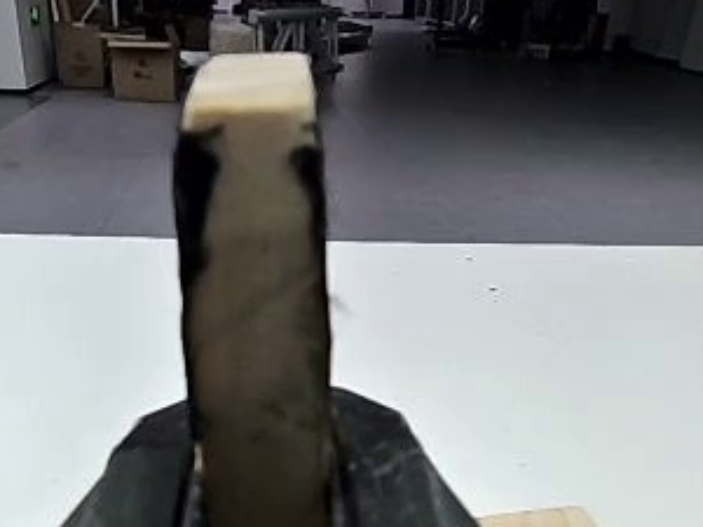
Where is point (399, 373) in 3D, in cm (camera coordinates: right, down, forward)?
(1.8, 4.2, 26.9)

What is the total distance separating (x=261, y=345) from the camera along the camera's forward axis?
64 millimetres

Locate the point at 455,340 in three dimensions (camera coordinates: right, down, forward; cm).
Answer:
(4.3, 3.2, 29.6)

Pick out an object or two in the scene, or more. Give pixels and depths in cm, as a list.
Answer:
- thin crossbar [254,247]: 6.3 cm

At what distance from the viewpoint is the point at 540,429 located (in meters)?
0.243

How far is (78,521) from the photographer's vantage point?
0.062 metres

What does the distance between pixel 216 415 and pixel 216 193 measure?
20mm

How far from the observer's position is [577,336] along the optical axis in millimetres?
309

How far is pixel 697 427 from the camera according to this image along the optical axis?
25.3cm

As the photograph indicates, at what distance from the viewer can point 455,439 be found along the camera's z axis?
233 mm

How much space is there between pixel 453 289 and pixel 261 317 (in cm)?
28.0

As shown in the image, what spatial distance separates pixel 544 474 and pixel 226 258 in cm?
18.5

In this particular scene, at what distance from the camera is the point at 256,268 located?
0.063 metres

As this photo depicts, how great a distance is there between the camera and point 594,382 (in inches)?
10.85
